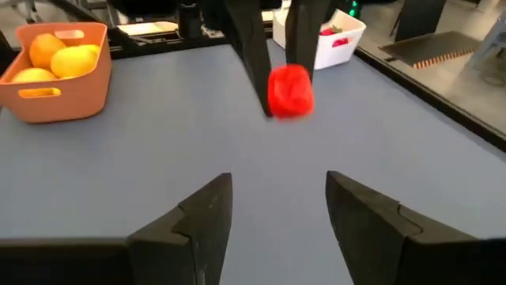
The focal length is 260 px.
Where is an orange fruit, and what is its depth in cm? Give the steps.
Position in the image: (46, 44)
Edges: (32, 42), (51, 56)
Apparent span = √((51 - 32)² + (56 - 42)²) = 24 px
True span ≈ 4.0 cm
Distance = focal length × true span / apparent span = 260 × 4.0 / 24 = 43.3 cm
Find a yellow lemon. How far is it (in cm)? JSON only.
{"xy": [35, 74], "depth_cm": 38.6}
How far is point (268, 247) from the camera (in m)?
0.282
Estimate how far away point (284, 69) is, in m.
0.125
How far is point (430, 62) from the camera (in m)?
2.452
